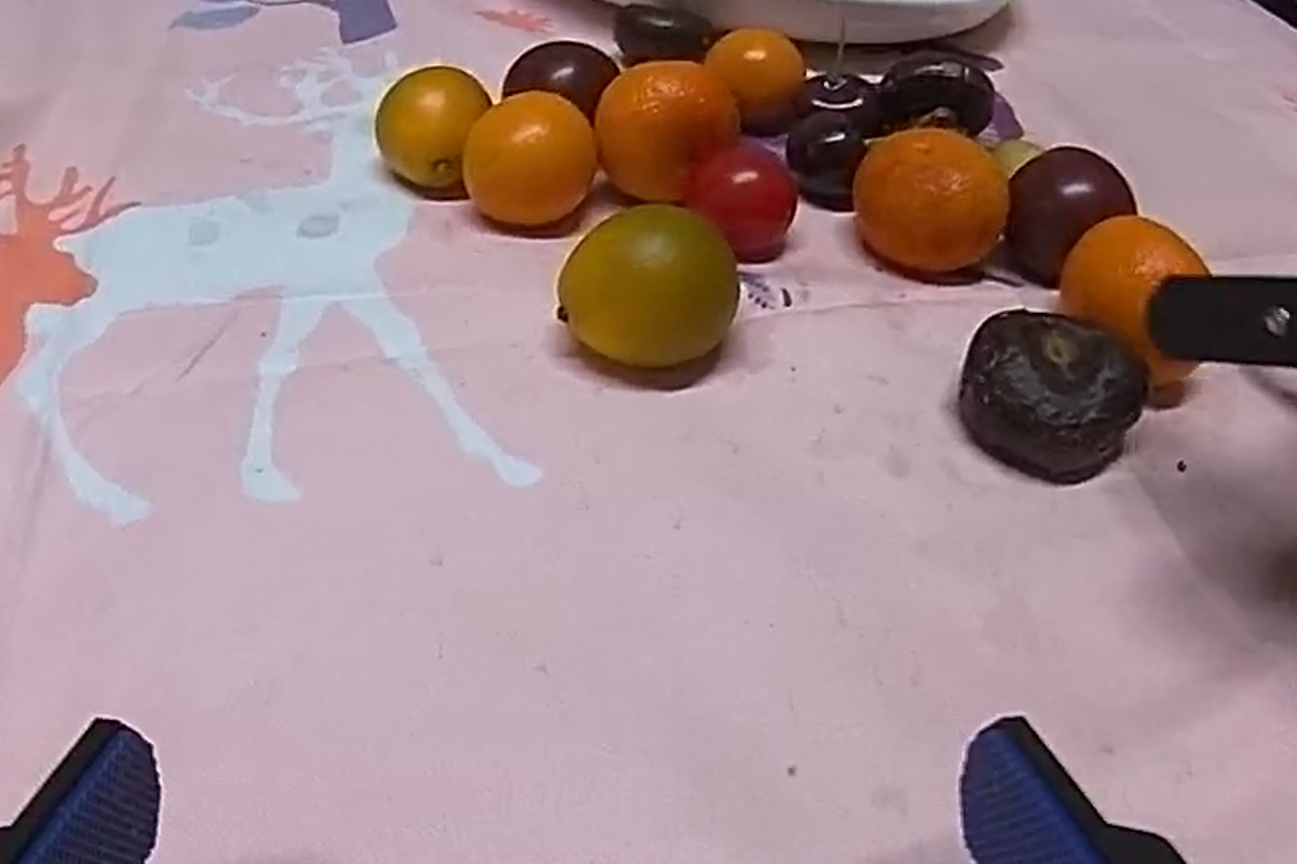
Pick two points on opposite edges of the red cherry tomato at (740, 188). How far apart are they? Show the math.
True size ~ 3.0 cm
Endpoints: (707, 155), (786, 234)
Size in pixels = sqrt((786 - 707)**2 + (234 - 155)**2) = 112 px
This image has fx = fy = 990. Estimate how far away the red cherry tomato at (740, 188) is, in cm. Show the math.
Distance from the camera = focal length * true size / size in pixels = 990 * 3.0 / 112 = 26.5 cm
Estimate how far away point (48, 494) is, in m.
0.203
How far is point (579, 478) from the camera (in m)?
0.208
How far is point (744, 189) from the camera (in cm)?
25.4
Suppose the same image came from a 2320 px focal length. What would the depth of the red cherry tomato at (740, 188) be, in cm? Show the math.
Distance from the camera = focal length * true size / size in pixels = 2320 * 3.0 / 112 = 62.1 cm
